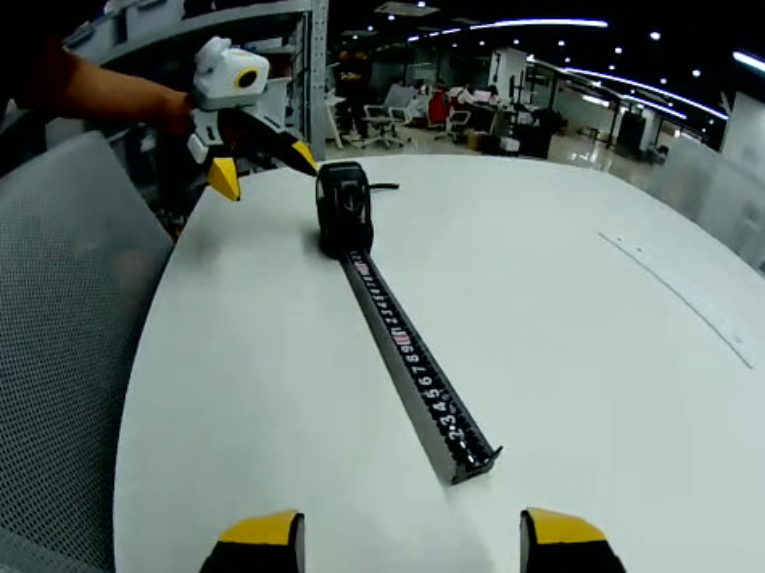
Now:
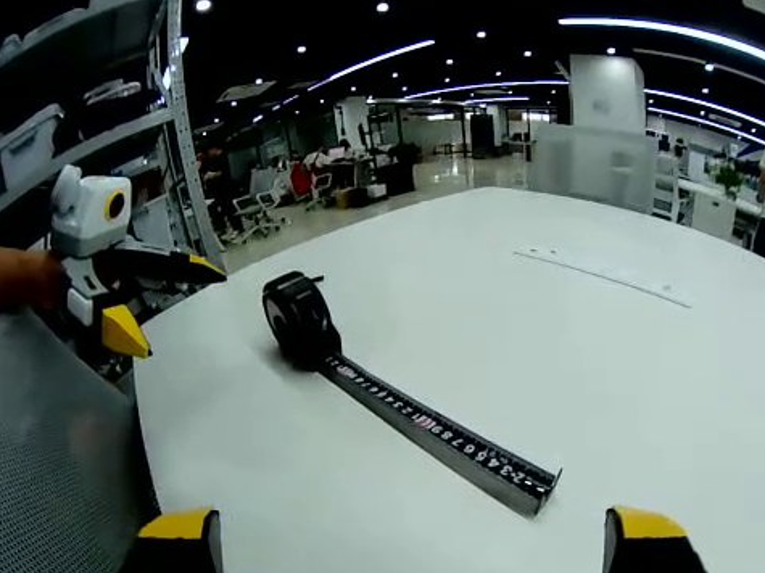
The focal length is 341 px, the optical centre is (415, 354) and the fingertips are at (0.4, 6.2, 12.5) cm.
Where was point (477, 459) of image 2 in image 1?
[425, 395]
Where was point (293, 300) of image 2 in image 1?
[338, 184]
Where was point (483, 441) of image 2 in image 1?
[444, 381]
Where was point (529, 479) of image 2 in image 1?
[465, 441]
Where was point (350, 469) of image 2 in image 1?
[309, 353]
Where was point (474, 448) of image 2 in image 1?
[430, 382]
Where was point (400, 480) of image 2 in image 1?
[350, 384]
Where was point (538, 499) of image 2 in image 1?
[459, 470]
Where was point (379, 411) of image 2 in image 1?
[368, 312]
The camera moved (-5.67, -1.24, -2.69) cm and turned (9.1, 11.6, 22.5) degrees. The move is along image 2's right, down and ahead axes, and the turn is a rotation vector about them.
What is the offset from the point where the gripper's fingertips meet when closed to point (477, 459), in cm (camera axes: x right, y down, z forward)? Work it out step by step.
Same point in image 1: (425, 395)
Lens distortion: small
Corrected for the turn = (425, 395) rotated by (-9.1, -11.6, -22.5) degrees = (383, 457)
Shift in x = 383 - 477 = -94 px
Pixels from centre = 383 - 415 = -32 px
Depth = (focal length * move right - pixels from centre * move ahead) / shift = (341 * (-5.67) - (-32) * (-2.69)) / (-94) = (-1933.47 - 86.08) / (-94) = -2019.55 / (-94) = 21.5 cm
Right of the camera ≈ 4.1 cm
Down from the camera ≈ 6.9 cm
Offset = (right, down, depth) - fingertips = (4.1, 6.9, 21.5) - (0.4, 6.2, 12.5) = (3.7, 0.7, 9.0) cm
Between the fingers? no
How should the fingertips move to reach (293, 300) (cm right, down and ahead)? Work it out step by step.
Same point in image 1: (338, 184)
Lens distortion: too large to triangulate
Depth by eye ≈ 29.7 cm
Right of the camera ≈ -11.1 cm
Down from the camera ≈ -5.0 cm
Offset = (right, down, depth) - fingertips = (-11.1, -5.0, 29.7) - (0.4, 6.2, 12.5) = (-11.5, -11.2, 17.2) cm
Between the fingers? no
